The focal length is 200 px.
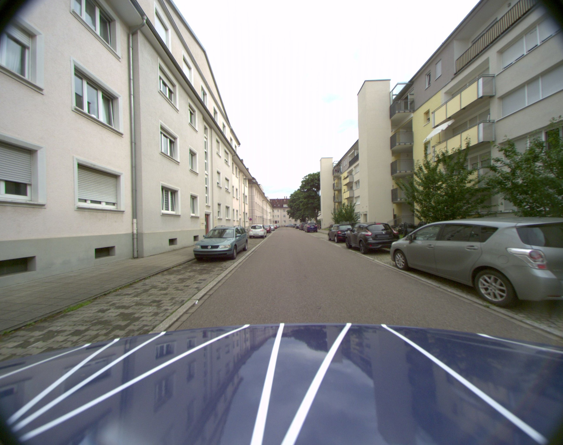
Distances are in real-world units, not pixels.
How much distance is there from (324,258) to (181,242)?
831 cm

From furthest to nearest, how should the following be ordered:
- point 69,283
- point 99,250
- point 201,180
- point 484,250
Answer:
1. point 201,180
2. point 99,250
3. point 69,283
4. point 484,250

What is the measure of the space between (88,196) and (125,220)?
1.58 m

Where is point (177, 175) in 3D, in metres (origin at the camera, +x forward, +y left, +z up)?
(11.46, 6.12, 2.84)

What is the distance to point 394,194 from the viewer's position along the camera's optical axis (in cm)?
2004

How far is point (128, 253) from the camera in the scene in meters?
8.17

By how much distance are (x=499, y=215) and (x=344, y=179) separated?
28333 mm

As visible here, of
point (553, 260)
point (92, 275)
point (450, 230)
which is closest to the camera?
point (553, 260)

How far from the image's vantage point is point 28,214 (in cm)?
507

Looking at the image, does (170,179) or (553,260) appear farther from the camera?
(170,179)

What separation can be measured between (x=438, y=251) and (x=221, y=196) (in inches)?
700

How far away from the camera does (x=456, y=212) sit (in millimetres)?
11858

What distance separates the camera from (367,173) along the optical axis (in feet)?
67.9

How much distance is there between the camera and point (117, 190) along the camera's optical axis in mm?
7867

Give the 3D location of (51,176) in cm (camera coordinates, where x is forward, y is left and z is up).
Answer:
(554, 648, 136)

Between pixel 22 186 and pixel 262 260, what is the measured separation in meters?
7.46

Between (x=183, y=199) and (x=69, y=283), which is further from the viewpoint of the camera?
(x=183, y=199)

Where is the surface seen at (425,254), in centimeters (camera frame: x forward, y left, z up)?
(520, -376, -77)

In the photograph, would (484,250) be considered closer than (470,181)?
Yes

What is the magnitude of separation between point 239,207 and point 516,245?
27.7 meters

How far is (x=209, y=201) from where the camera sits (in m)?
16.7

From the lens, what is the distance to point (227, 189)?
2210cm

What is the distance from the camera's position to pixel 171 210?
445 inches
